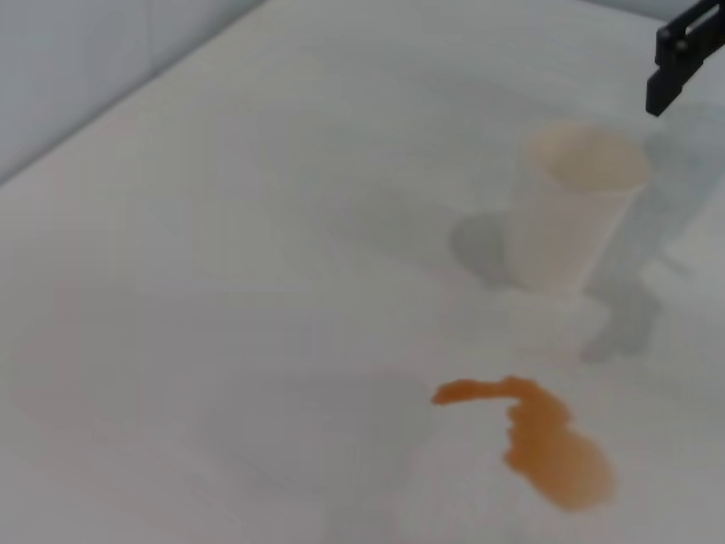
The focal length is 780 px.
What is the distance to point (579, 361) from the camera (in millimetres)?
415

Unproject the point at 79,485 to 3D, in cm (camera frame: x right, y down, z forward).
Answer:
(-11.5, 8.7, 32.2)

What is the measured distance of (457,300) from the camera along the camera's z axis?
0.439 metres

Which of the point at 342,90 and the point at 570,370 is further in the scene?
the point at 342,90

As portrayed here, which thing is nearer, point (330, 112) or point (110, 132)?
point (110, 132)

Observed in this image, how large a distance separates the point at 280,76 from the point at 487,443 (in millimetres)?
363

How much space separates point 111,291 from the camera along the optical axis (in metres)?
0.408

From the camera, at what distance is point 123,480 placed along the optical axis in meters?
0.326

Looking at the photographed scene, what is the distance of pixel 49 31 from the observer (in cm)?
46.5

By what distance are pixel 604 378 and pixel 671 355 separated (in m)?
0.049

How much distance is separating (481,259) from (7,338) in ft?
0.858

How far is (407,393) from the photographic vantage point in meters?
0.382

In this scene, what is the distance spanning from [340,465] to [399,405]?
1.82 inches

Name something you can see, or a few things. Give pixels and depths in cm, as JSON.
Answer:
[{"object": "white paper cup", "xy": [573, 209], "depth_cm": 40.2}]

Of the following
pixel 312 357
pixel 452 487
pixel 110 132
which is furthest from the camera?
pixel 110 132

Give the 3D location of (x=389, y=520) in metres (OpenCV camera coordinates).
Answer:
(0.011, 0.104, 0.327)

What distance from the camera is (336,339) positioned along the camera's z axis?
40.3 cm

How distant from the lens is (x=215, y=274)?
429 millimetres
